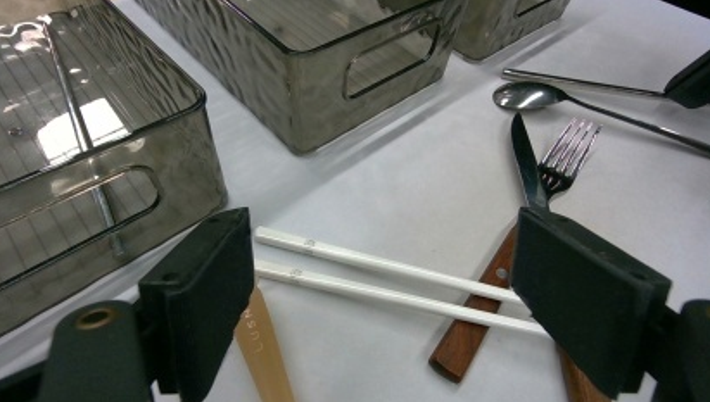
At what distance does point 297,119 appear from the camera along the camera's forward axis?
0.220 m

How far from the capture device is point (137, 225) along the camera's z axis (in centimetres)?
17.7

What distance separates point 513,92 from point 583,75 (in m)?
0.084

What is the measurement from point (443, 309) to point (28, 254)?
0.694 feet

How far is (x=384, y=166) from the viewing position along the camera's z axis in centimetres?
24.7

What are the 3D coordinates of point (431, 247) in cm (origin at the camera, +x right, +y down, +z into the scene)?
(4.3, 2.7, 21.5)

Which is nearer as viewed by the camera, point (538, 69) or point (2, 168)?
point (2, 168)

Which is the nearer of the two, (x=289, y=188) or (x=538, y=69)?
(x=289, y=188)

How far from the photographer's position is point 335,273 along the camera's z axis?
0.200m

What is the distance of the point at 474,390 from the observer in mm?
172

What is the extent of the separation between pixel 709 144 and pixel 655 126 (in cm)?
4.6

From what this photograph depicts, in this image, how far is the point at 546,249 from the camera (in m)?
0.086

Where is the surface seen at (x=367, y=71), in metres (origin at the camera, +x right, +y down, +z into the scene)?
(0.010, -0.104, 0.301)

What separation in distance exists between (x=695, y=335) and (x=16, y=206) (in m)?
0.187

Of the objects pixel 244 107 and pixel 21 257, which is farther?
pixel 244 107

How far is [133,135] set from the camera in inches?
5.69

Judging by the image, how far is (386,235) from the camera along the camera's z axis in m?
0.217

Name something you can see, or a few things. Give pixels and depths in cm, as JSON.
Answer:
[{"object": "pale wooden handle", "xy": [265, 359], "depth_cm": 16.2}, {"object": "steel chopstick", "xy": [76, 123], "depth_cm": 24.3}]
